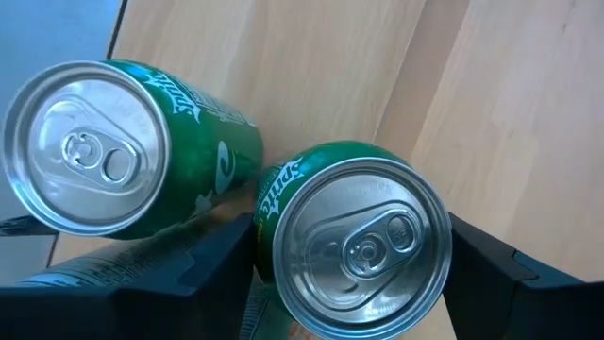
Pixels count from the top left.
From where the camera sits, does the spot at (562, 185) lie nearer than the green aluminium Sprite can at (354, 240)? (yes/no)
No.
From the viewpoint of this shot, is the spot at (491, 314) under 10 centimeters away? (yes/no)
Yes.
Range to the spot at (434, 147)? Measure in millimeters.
253 millimeters.
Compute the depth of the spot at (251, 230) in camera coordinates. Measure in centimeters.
9.5 centimeters.
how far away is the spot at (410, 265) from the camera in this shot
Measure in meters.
0.086 meters.
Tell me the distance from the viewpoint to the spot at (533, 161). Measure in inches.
9.7 inches.
